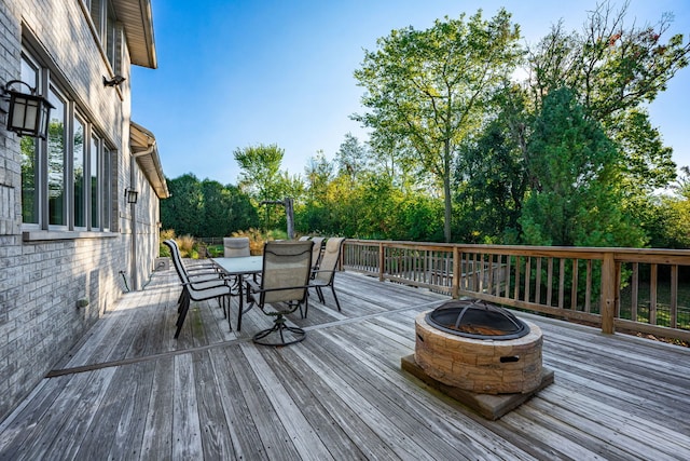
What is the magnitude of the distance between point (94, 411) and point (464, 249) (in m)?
4.70

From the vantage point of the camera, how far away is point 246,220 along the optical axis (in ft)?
69.0

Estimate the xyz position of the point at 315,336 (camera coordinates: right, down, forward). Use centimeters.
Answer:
(-33, 117, 329)

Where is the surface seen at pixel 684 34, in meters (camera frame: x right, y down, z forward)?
(11.77, -6.81, 10.37)

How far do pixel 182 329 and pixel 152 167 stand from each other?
6.45 metres

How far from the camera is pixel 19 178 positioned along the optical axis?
2.19 meters

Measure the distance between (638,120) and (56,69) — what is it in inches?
680

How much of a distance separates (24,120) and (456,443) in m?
3.38

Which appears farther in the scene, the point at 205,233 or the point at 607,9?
the point at 205,233

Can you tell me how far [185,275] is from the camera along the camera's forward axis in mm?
3426

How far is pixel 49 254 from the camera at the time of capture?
254cm

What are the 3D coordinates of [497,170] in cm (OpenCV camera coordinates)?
(647, -256, 1267)

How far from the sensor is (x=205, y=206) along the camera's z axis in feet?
67.0

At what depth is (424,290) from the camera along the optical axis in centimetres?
568

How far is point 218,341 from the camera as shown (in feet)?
10.3

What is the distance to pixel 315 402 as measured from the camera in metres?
2.03

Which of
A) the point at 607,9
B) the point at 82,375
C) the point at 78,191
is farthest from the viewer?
the point at 607,9

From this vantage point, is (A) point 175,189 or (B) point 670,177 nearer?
(B) point 670,177

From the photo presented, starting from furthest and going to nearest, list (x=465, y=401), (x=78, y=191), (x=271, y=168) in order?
(x=271, y=168)
(x=78, y=191)
(x=465, y=401)

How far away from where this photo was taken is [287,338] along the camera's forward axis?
10.6 feet

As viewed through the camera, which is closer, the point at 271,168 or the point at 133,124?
the point at 133,124

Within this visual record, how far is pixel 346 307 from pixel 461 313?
253 cm

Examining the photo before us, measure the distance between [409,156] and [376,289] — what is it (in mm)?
12293
